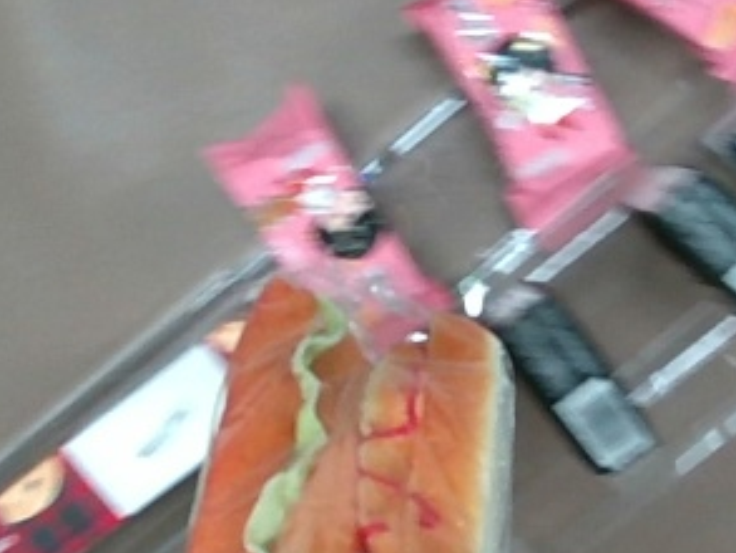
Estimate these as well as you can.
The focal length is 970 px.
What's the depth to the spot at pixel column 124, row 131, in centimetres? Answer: The spot at pixel column 124, row 131 sits about 50.1 centimetres away.
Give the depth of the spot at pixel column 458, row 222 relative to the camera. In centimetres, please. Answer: Around 49.9 centimetres.
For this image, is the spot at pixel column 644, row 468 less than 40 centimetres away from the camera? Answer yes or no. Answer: no
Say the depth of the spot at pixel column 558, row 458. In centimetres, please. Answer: Its depth is about 50.7 centimetres.
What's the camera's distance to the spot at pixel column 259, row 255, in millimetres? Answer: The depth is 503 millimetres.
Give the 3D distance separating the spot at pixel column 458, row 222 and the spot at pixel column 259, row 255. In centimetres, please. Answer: Best guess: 10.3 centimetres.
